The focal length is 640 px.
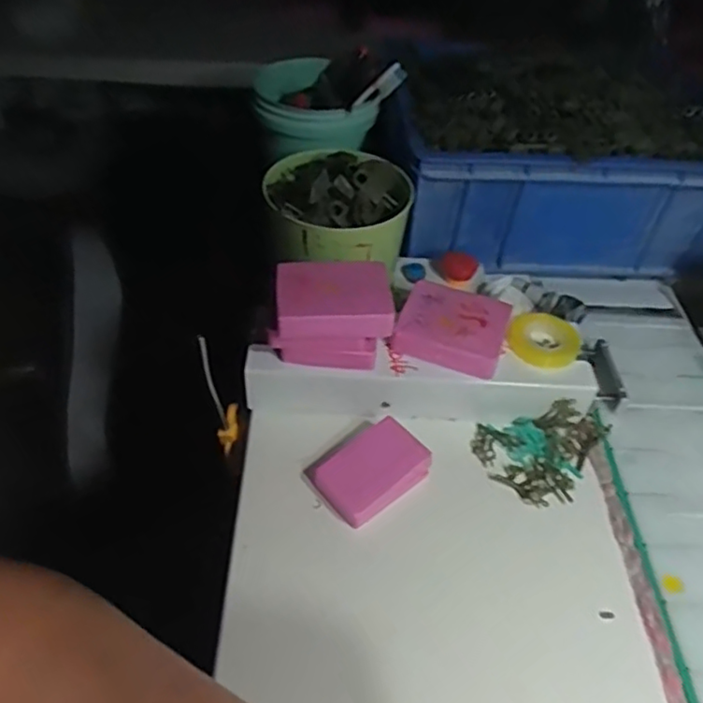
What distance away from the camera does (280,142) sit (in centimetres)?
61.6

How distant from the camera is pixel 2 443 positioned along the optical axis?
1347 millimetres

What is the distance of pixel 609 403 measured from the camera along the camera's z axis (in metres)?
0.49

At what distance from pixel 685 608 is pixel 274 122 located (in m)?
0.51

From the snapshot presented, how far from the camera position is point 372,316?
414 mm

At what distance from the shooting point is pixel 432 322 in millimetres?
468

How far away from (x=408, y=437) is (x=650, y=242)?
339 mm

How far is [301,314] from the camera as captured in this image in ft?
1.36

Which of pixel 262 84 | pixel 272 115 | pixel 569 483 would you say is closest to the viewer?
pixel 569 483

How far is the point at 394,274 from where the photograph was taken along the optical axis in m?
0.56

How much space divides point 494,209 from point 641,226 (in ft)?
0.47

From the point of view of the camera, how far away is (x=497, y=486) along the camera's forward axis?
17.65 inches

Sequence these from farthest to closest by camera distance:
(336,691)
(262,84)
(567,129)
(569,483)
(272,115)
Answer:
(262,84) > (272,115) > (567,129) > (569,483) > (336,691)

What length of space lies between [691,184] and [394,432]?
35.8 cm

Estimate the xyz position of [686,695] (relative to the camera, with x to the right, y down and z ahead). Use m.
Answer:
(0.187, 0.192, 0.356)

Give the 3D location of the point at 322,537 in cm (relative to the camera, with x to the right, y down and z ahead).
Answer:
(-1.9, 12.2, 41.9)

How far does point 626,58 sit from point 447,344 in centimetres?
38.9

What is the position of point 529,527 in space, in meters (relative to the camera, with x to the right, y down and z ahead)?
(0.119, 0.118, 0.427)

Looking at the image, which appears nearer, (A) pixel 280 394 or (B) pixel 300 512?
(B) pixel 300 512

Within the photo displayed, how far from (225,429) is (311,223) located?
167mm

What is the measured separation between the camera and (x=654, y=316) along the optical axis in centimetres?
60.5

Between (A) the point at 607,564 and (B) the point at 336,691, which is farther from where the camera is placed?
(A) the point at 607,564

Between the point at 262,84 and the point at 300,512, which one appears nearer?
the point at 300,512
